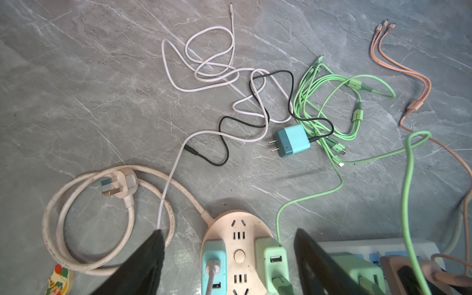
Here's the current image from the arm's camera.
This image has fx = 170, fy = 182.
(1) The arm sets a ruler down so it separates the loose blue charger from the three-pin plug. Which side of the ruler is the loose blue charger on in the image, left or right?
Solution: Right
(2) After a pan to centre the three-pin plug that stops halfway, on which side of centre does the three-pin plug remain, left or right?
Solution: Left
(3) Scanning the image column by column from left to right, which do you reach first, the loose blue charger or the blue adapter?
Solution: The blue adapter
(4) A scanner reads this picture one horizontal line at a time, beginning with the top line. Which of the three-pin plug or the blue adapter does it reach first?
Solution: The three-pin plug
